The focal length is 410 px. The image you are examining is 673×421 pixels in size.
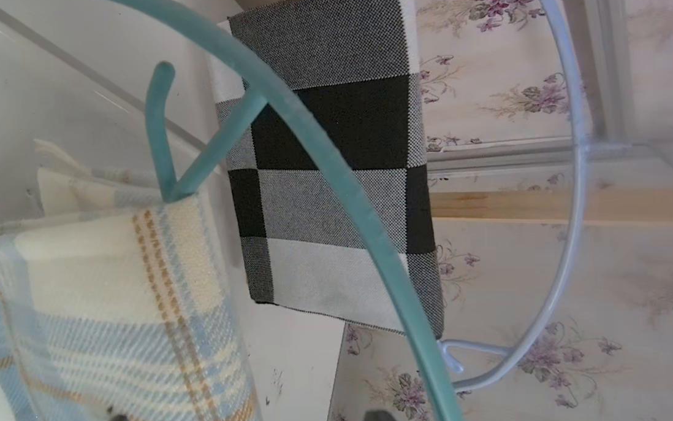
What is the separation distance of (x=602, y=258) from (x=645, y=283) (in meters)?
0.057

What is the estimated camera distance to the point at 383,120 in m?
0.358

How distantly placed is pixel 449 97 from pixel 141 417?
69.4 centimetres

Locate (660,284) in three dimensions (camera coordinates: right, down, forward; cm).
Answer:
(44.2, 9.5, 68.8)

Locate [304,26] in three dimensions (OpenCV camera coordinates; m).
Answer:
(-0.030, -0.152, 0.361)

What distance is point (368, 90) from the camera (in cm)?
35.5

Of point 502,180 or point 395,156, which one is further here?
point 502,180

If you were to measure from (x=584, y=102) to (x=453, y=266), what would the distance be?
31.8cm

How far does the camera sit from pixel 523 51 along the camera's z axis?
626 millimetres

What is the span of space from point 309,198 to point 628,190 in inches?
10.27

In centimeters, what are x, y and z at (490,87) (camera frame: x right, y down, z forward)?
(23.0, -18.1, 69.9)

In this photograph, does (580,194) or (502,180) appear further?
(502,180)

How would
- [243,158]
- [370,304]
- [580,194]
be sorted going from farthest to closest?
[243,158], [370,304], [580,194]

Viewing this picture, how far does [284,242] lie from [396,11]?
23.5 cm

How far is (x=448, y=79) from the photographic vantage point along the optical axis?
2.285ft

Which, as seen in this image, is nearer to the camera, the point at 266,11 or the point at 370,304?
the point at 266,11

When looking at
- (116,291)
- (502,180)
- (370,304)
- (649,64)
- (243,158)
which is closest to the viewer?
(116,291)

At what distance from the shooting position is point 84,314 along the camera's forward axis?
139 millimetres

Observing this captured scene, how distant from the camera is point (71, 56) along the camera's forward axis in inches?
13.94

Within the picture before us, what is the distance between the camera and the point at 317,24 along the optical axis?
0.355m

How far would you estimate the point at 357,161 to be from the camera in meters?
0.378

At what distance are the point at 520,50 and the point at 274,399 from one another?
0.579 m

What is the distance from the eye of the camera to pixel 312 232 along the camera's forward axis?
425 mm
